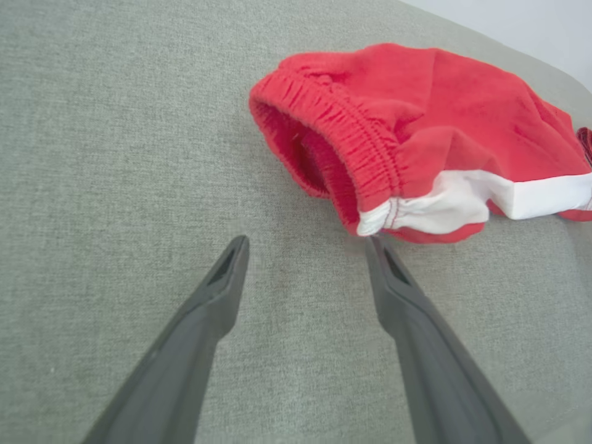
Input: In this image, which is closer: the point at (123, 205) or the point at (403, 316)?
Output: the point at (403, 316)
Input: Can you tell how far the point at (18, 259) is from the camera?
Output: 0.115 m
Input: Is it more than 0.06 m from the camera to the point at (315, 401)? Reply YES or NO.
Output: YES
Input: Check the photo: how much farther is the point at (158, 20) than the point at (154, 358)?
Output: 0.115 m
Input: What distance is the point at (2, 187) from the camera at?
Output: 0.120 m
